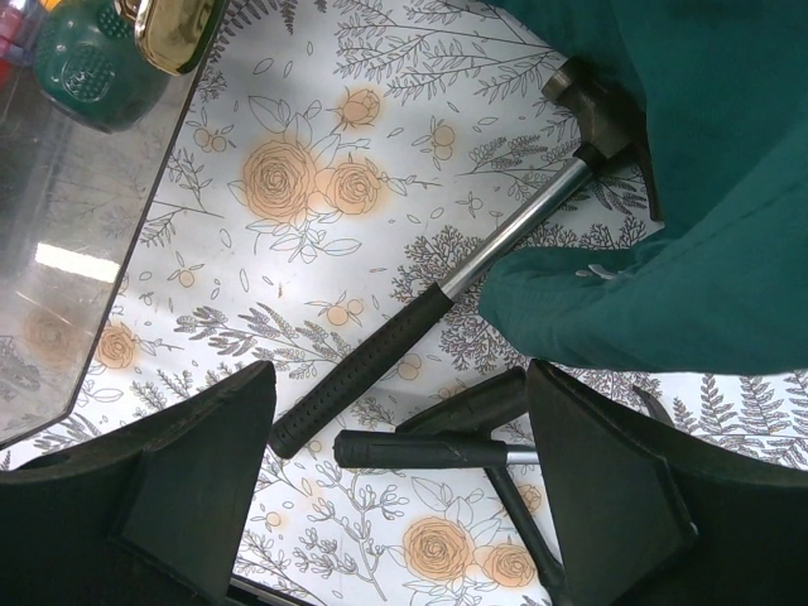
required lateral move for the hammer at (x=610, y=119) = Right.
sensor-to-hammer at (x=610, y=119) distance = 21.4 centimetres.
